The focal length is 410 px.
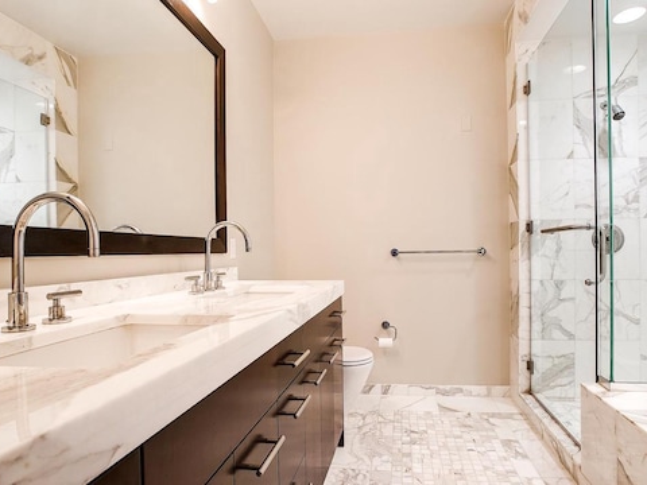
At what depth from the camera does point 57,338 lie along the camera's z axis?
2.85ft

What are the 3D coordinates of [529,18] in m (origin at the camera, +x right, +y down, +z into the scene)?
(1.09, -1.18, 2.10)

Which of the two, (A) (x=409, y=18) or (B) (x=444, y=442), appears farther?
(A) (x=409, y=18)

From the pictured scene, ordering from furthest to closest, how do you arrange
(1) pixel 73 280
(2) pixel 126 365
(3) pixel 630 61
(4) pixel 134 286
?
(3) pixel 630 61, (4) pixel 134 286, (1) pixel 73 280, (2) pixel 126 365

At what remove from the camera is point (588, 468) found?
1.47 meters

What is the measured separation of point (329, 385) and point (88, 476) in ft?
4.23

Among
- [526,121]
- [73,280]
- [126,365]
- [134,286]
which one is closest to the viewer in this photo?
[126,365]

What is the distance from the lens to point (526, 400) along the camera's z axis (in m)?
2.21

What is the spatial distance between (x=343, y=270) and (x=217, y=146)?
1159 mm

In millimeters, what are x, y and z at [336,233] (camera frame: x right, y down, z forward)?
(89, -57, 2677)

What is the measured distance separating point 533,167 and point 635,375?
1188 mm

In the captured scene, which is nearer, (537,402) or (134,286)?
(134,286)

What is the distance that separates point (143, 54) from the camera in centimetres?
142

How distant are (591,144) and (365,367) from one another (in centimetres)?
150

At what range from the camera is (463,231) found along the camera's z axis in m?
2.53

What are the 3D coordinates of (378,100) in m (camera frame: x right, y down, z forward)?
(0.36, -0.92, 2.63)

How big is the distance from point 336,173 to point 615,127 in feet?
5.07

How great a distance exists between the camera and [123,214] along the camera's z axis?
130 cm

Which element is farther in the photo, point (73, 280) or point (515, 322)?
point (515, 322)

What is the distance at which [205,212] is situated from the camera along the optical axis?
71.4 inches

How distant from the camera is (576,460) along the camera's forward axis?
158cm

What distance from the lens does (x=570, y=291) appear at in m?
1.97

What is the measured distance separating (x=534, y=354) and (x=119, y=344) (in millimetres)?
2125
